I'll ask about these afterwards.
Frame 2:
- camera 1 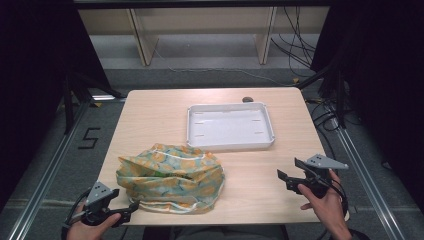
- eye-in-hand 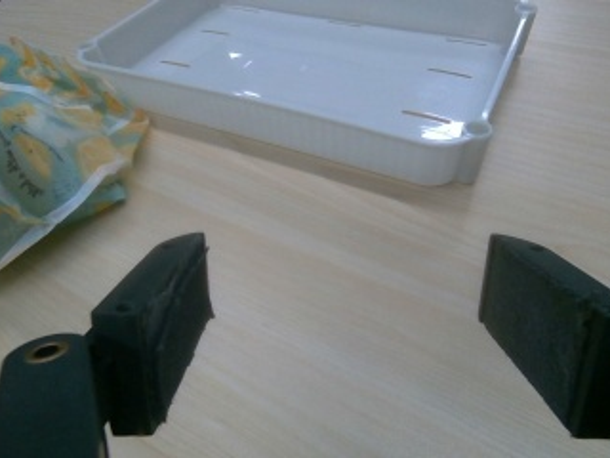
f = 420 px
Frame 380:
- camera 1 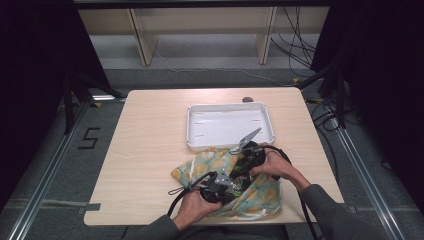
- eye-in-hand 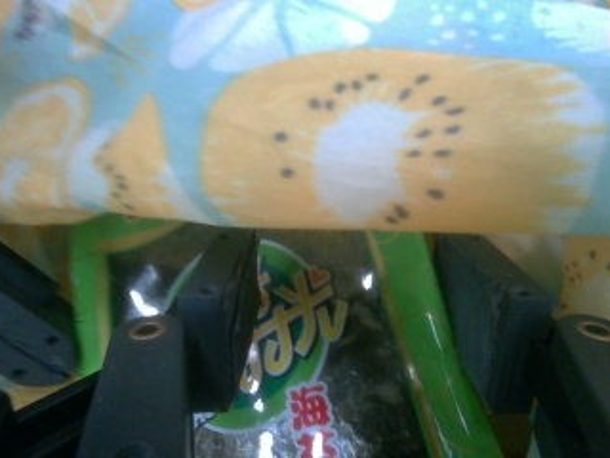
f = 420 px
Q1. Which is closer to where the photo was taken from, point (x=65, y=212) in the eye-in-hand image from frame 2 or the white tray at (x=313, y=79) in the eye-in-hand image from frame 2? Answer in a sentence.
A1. Comparing how far point (x=65, y=212) in the eye-in-hand image from frame 2 and the white tray at (x=313, y=79) in the eye-in-hand image from frame 2 are from the camera, the nearer is point (x=65, y=212) in the eye-in-hand image from frame 2.

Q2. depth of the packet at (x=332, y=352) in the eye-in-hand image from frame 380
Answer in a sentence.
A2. The depth of the packet at (x=332, y=352) in the eye-in-hand image from frame 380 is 9.6 cm.

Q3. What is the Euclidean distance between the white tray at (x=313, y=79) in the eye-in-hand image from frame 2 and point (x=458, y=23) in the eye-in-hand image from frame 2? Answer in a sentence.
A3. The segment joining the white tray at (x=313, y=79) in the eye-in-hand image from frame 2 and point (x=458, y=23) in the eye-in-hand image from frame 2 has a length of 14.2 cm.

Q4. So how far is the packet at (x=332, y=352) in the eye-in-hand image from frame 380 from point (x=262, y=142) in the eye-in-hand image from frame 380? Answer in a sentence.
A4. The distance of the packet at (x=332, y=352) in the eye-in-hand image from frame 380 from point (x=262, y=142) in the eye-in-hand image from frame 380 is about 5.2 cm.

